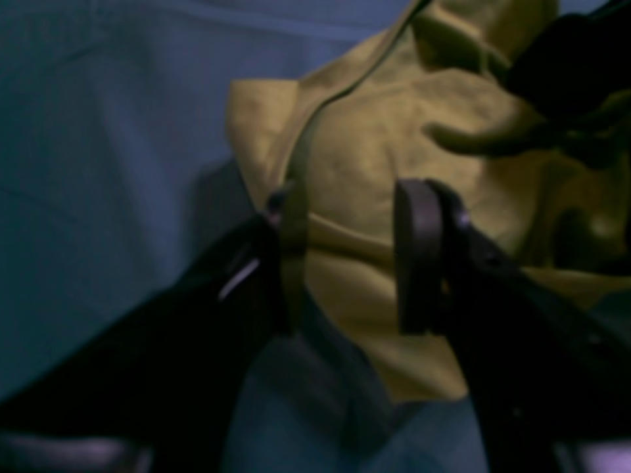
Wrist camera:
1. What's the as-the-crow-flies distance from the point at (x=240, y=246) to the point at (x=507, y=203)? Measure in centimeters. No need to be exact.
15 cm
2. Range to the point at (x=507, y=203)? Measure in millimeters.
177 mm
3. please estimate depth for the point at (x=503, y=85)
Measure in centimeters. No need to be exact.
20 cm
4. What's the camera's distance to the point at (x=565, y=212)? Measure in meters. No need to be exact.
0.18 m
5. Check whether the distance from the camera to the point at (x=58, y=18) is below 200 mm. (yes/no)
no
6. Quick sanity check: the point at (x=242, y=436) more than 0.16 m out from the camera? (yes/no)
yes
